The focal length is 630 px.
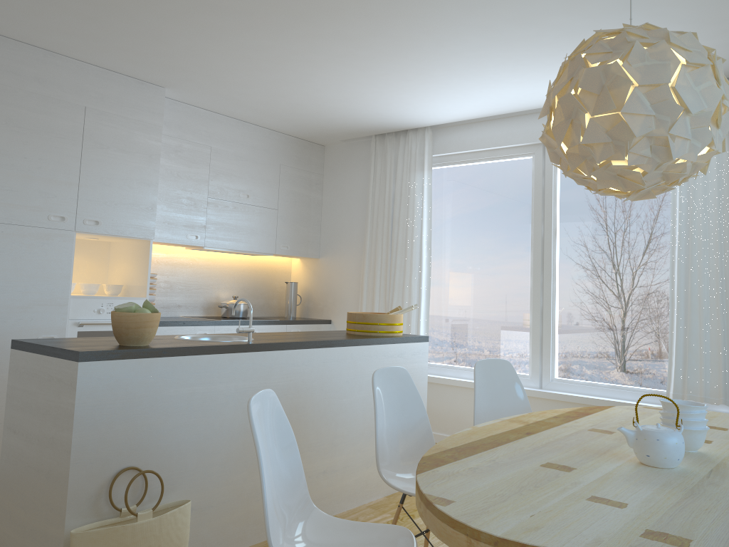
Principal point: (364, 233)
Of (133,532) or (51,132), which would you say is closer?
(133,532)

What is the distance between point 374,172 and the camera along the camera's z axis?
5933 millimetres

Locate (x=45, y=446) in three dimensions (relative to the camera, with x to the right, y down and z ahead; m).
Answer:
(-1.25, 0.83, 2.46)

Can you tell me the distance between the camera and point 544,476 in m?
1.75

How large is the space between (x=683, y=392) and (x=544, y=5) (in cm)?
262

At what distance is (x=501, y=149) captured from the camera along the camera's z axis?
524cm

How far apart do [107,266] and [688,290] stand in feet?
13.9

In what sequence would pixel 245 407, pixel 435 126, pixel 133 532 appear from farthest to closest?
pixel 435 126
pixel 245 407
pixel 133 532

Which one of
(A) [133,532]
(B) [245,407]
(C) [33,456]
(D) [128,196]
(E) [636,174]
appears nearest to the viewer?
(E) [636,174]

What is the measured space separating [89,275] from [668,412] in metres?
4.19

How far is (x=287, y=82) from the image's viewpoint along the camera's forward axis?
14.9ft

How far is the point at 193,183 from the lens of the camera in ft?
17.0

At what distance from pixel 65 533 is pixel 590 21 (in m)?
3.37

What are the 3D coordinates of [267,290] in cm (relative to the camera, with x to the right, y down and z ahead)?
(-97, 57, 630)

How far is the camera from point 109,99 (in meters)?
4.41

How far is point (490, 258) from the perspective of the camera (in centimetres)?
524

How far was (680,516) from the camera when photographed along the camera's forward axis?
4.78 feet

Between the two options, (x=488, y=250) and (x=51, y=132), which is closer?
(x=51, y=132)

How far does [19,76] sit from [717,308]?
463 cm

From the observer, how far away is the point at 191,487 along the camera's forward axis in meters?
2.74

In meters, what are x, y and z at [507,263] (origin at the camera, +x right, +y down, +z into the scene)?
(1.17, 0.25, 5.14)

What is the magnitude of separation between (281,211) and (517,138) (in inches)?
89.0

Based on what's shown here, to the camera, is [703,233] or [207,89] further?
[207,89]
